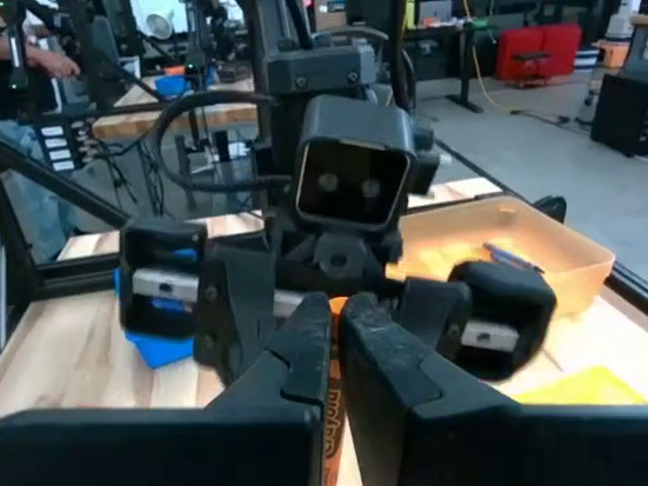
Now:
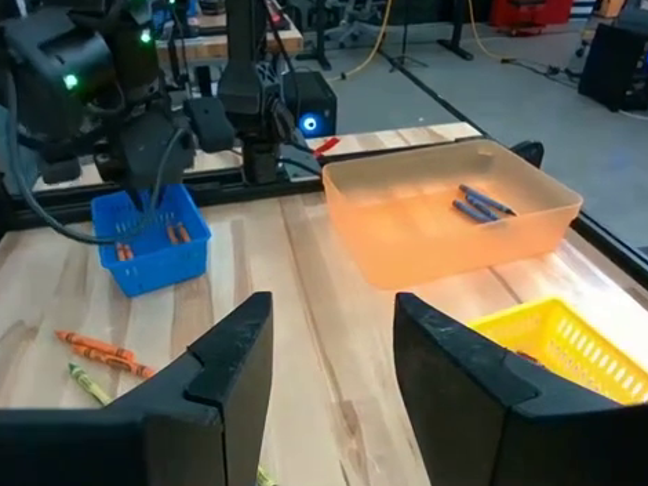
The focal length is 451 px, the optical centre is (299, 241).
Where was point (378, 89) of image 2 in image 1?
hidden
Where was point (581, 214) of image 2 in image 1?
[613, 270]
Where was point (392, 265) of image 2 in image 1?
hidden
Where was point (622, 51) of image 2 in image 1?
[631, 99]
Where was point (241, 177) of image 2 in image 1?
[262, 241]
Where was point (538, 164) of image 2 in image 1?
[562, 219]
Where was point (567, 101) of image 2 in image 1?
[580, 148]
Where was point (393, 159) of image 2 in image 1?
[412, 218]
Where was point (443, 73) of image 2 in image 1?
[454, 127]
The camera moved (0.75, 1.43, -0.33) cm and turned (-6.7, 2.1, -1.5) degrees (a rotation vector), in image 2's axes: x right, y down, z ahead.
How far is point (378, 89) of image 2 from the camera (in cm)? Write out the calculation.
Match in image 1: hidden, so can't triangulate
Depth ≈ 357.2 cm
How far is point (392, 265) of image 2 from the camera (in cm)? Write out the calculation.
Match in image 1: hidden, so can't triangulate
Depth ≈ 46.6 cm
